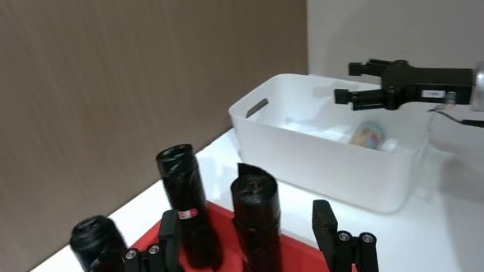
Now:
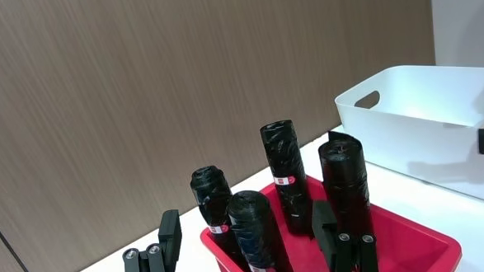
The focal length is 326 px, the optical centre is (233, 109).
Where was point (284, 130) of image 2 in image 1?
[184, 159]
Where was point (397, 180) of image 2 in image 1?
[290, 192]
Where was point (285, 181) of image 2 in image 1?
[187, 215]
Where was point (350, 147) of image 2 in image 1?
[264, 184]
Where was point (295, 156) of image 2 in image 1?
[197, 185]
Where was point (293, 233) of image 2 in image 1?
[195, 267]
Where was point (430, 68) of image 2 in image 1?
[311, 78]
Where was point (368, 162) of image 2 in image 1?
hidden
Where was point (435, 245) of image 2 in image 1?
out of view
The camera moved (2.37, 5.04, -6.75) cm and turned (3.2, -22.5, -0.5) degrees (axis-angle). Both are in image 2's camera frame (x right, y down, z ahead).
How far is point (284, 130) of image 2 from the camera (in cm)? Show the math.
In image 1: (184, 159)
Lens distortion: small
Without the rotation = (184, 159) rotated by (-3.2, 22.5, 0.5) degrees = (314, 179)
Disparity in y = 179 - 130 = 49 px
Pixels from centre = 179 - 109 = 70 px
Depth = (focal length * move down - pixels from centre * move ahead) / disparity = (326 * 5.04 - 70 * (-6.75)) / 49 = (1643.04 - (-472.5)) / 49 = 2115.54 / 49 = 43.2 cm
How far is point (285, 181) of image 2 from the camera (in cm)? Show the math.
In image 1: (187, 215)
Lens distortion: small
Without the rotation = (187, 215) rotated by (-3.2, 22.5, 0.5) degrees = (316, 239)
Disparity in y = 239 - 181 = 58 px
Pixels from centre = 239 - 109 = 130 px
Depth = (focal length * move down - pixels from centre * move ahead) / disparity = (326 * 5.04 - 130 * (-6.75)) / 58 = (1643.04 - (-877.5)) / 58 = 2520.54 / 58 = 43.5 cm
